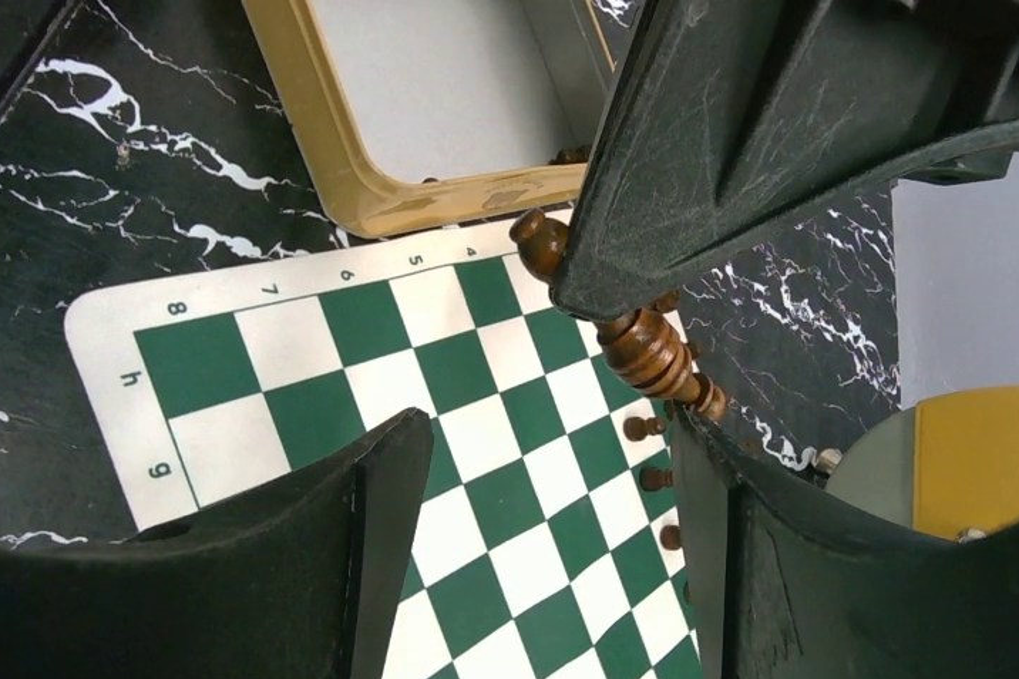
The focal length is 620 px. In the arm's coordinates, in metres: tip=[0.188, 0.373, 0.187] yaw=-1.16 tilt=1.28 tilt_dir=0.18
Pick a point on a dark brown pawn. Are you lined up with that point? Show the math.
Dark brown pawn: pixel (655, 477)
Spot straight below the gripper: (325, 485)
Gap right in the picture ≈ 0.194 m
Gap up in the picture ≈ 0.017 m
Picture right, in the arm's axes = (cos(yaw), sin(yaw)) = (cos(-1.16), sin(-1.16)) = (0.399, -0.917)
Picture up, in the arm's axes = (-sin(yaw), cos(yaw)) = (0.917, 0.399)
Move = gap right · picture right + gap up · picture up = 0.194 · (0.399, -0.917) + 0.017 · (0.917, 0.399) = (0.093, -0.171) m
Target = tip + move = (0.188, 0.373) + (0.093, -0.171) = (0.281, 0.202) m
Distance to move = √(0.093² + (-0.171)²) = 0.195 m
Lined up (within 0.02 m)? 0.195 ≥ 0.02, so no
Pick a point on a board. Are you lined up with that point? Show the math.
Board: pixel (248, 362)
Spot straight below the gripper: (325, 485)
Gap right in the picture ≈ -0.039 m
Gap up in the picture ≈ 0.050 m
Picture right, in the arm's axes = (cos(yaw), sin(yaw)) = (cos(-1.16), sin(-1.16)) = (0.399, -0.917)
Picture up, in the arm's axes = (-sin(yaw), cos(yaw)) = (0.917, 0.399)
Move = gap right · picture right + gap up · picture up = -0.039 · (0.399, -0.917) + 0.050 · (0.917, 0.399) = (0.030, 0.056) m
Target = tip + move = (0.188, 0.373) + (0.030, 0.056) = (0.218, 0.429) m
Distance to move = √(0.030² + 0.056²) = 0.064 m
Lined up (within 0.02 m)? 0.064 ≥ 0.02, so no
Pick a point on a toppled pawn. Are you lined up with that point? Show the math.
Toppled pawn: pixel (642, 427)
Spot straight below the gripper: (325, 485)
Gap right in the picture ≈ 0.189 m
Gap up in the picture ≈ 0.049 m
Picture right, in the arm's axes = (cos(yaw), sin(yaw)) = (cos(-1.16), sin(-1.16)) = (0.399, -0.917)
Picture up, in the arm's axes = (-sin(yaw), cos(yaw)) = (0.917, 0.399)
Move = gap right · picture right + gap up · picture up = 0.189 · (0.399, -0.917) + 0.049 · (0.917, 0.399) = (0.120, -0.154) m
Target = tip + move = (0.188, 0.373) + (0.120, -0.154) = (0.308, 0.219) m
Distance to move = √(0.120² + (-0.154)²) = 0.195 m
Lined up (within 0.02 m)? 0.195 ≥ 0.02, so no
